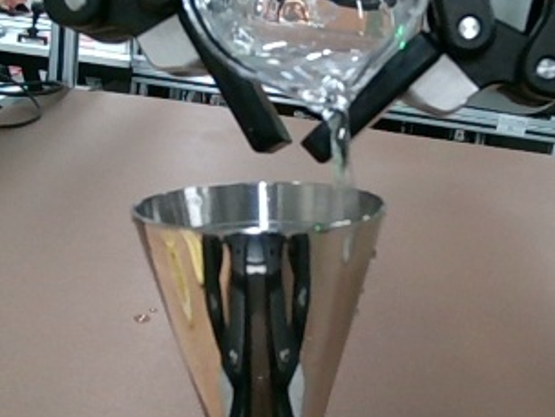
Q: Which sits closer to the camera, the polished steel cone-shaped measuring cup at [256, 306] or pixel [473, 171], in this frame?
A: polished steel cone-shaped measuring cup at [256, 306]
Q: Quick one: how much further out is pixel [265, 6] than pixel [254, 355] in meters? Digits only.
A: 0.053
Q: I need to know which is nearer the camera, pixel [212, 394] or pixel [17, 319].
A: pixel [212, 394]
